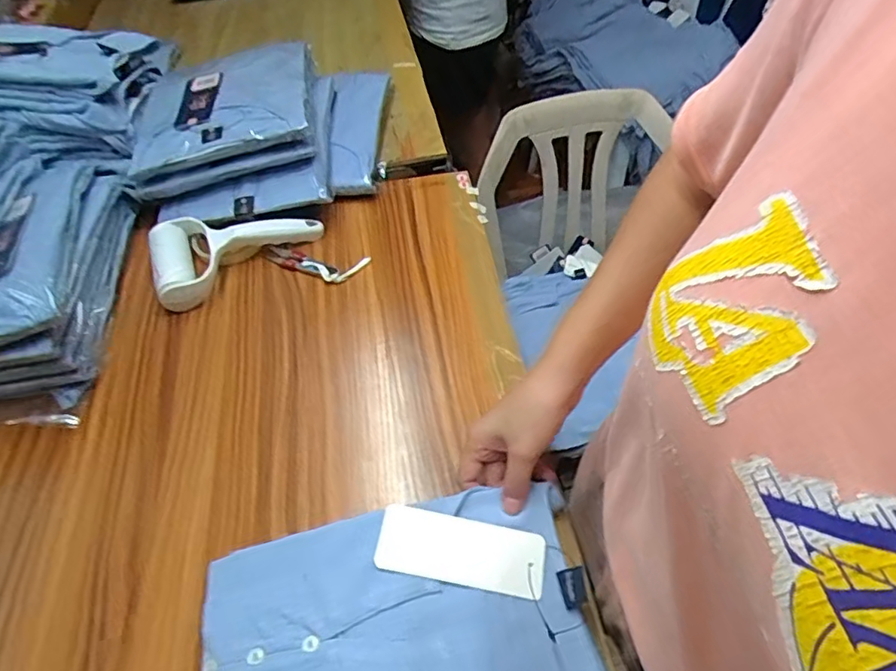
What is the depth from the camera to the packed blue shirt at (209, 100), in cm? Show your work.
Edge pixels: (137, 124), (314, 77)
Actual span across the line of sight ~ 22.8 cm
Span in the image = sqrt((314 - 137)**2 + (124 - 77)**2) = 183 px
Focal length ~ 560 px
Distance = focal length * actual span / span in the image = 560 * 22.8 / 183 = 69.8 cm
